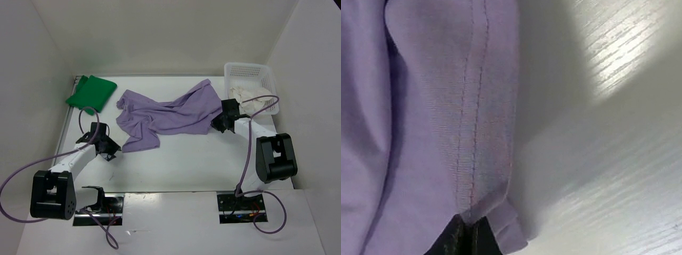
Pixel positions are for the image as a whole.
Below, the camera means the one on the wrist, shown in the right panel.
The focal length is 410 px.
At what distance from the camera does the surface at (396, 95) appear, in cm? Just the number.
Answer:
20.7
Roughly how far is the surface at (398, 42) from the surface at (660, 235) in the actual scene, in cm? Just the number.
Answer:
13.8
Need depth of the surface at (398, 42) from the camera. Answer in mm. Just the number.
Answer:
184
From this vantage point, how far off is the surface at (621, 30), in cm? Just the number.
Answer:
14.8
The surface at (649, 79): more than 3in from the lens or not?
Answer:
Yep.
